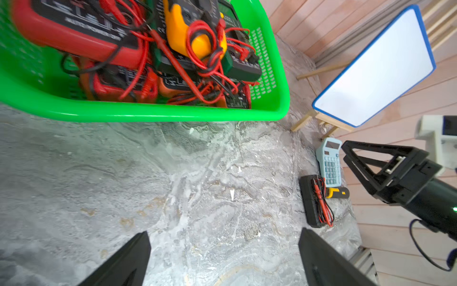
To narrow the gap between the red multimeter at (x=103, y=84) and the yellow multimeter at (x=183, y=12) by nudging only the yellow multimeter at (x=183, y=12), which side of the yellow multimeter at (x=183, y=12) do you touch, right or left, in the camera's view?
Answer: right
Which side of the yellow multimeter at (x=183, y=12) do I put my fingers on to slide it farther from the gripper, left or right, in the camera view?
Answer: right
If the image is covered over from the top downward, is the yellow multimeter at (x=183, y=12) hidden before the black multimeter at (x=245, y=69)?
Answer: yes
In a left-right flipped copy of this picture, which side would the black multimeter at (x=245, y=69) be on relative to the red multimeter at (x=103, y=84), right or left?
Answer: left
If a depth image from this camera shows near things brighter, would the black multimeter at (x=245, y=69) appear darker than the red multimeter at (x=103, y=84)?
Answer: yes
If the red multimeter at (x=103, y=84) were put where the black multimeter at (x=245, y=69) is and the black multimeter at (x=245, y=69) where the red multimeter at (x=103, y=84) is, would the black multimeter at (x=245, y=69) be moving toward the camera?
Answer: yes
